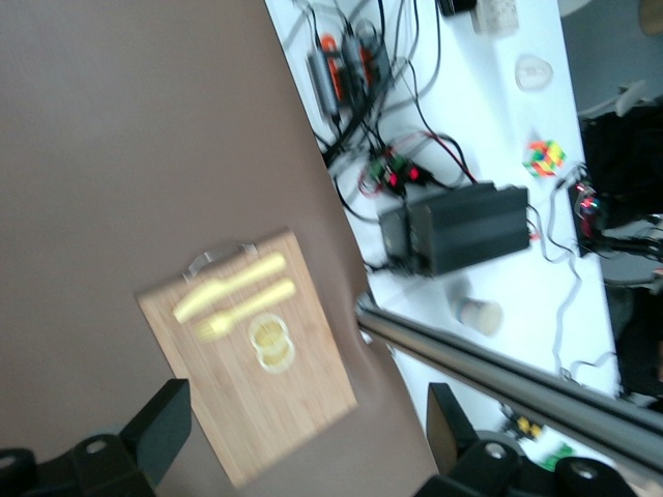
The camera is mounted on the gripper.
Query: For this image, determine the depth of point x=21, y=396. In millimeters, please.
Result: About 482 millimeters from the camera.
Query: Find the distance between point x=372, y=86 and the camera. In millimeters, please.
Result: Approximately 665 millimeters.
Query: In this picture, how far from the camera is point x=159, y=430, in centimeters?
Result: Close to 12.5 centimeters.
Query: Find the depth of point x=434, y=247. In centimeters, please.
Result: Point x=434, y=247 sits about 63.6 centimeters away.
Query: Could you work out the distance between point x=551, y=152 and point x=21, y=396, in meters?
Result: Approximately 1.037 meters.
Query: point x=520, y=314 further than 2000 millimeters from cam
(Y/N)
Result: N
